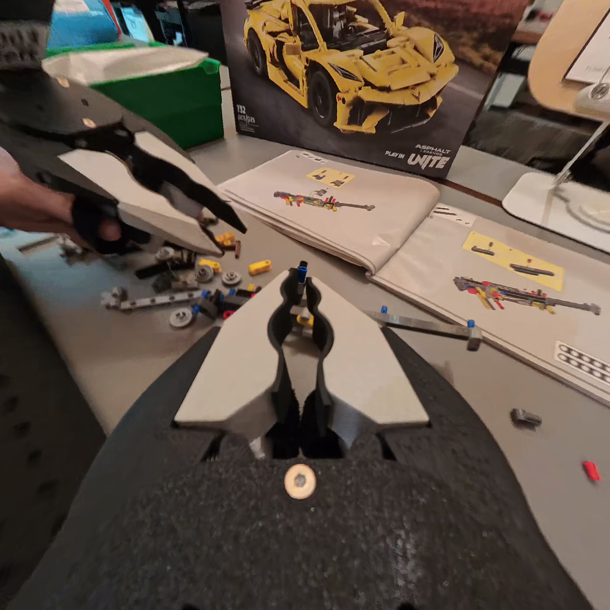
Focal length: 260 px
Need depth of the surface at (70, 84) from the camera.
6.9 inches
Is the surface at (537, 30) further away from the camera than the surface at (308, 202)? Yes or no?
Yes
If I'm looking through this camera, how far away is the surface at (200, 41)?
41.2 inches
Depth estimate for the surface at (308, 172), please.
15.8 inches
Tell me how far into the scene the surface at (419, 43) sits, measured from the camera.
12.3 inches
What depth does the camera see the surface at (537, 28) at?
43.2 inches
